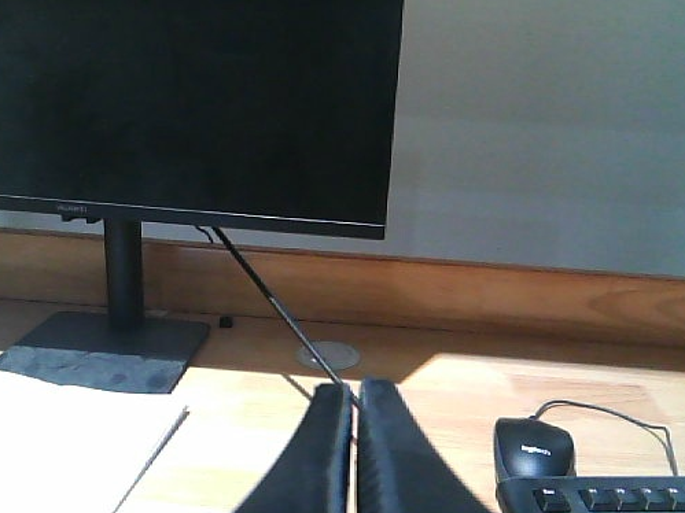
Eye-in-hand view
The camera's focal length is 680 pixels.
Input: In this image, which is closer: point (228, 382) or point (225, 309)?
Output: Point (228, 382).
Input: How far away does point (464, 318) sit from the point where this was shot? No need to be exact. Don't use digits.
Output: Eighty-one centimetres.
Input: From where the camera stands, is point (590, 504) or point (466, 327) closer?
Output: Point (590, 504).
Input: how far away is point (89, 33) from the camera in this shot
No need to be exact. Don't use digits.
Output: Fifty-six centimetres.
